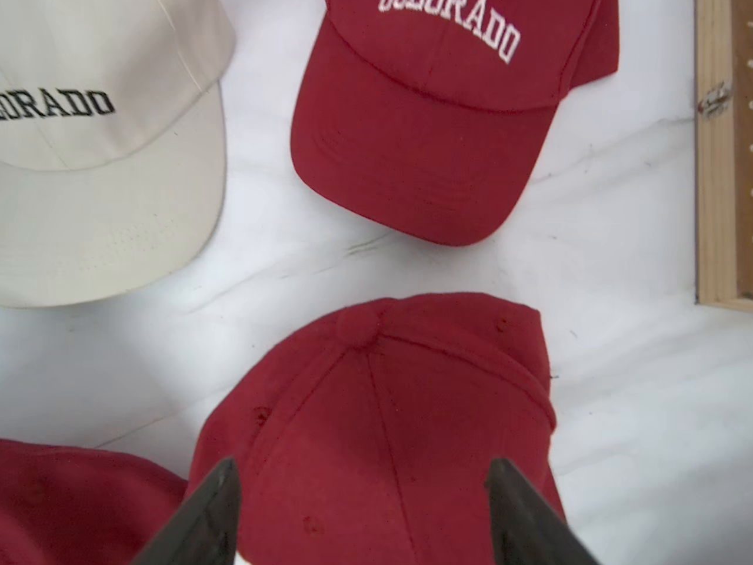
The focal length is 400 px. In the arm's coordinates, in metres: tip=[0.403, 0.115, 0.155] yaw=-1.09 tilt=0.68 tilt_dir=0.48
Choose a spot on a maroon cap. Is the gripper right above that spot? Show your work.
Maroon cap: pixel (379, 411)
Spot straight below the gripper: (364, 445)
Offset right in the picture ~ 0.005 m
Offset up in the picture ~ 0.010 m
Picture right, in the arm's axes = (cos(yaw), sin(yaw)) = (cos(-1.09), sin(-1.09)) = (0.462, -0.887)
Picture up, in the arm's axes = (-sin(yaw), cos(yaw)) = (0.887, 0.462)
Move = offset right * picture right + offset up * picture up = 0.005 * (0.462, -0.887) + 0.010 * (0.887, 0.462) = (0.011, 0.000) m
New position = tip + move = (0.403, 0.115) + (0.011, 0.000) = (0.414, 0.115) m
Length of the move = sqrt(0.011**2 + 0.000**2) = 0.011 m
Lined up (within 0.02 m)? 0.011 < 0.02, so yes
